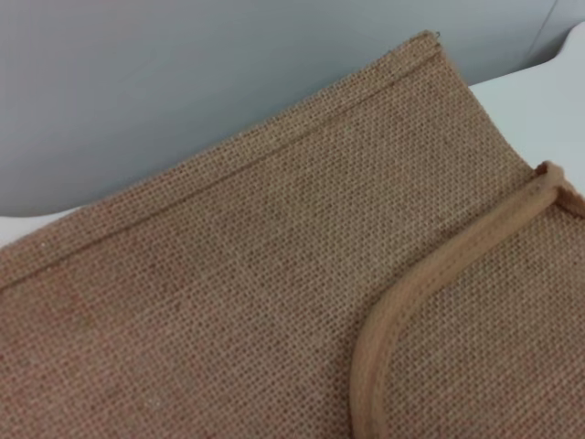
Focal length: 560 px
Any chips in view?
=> nope
What distance is point [106, 398] from the camera at, in inches?
=> 6.9 inches
Can the camera see the handle strap right now?
=> yep
